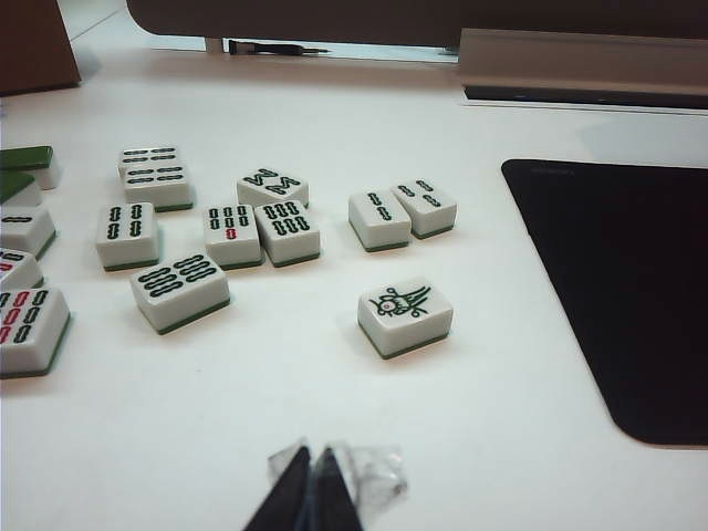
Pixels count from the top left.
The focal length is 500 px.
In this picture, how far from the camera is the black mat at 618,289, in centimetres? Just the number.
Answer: 31.9
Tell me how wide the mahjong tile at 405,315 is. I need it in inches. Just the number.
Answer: 1.9
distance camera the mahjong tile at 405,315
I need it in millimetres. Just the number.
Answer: 263
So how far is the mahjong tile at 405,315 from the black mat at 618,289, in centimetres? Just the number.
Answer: 15.1
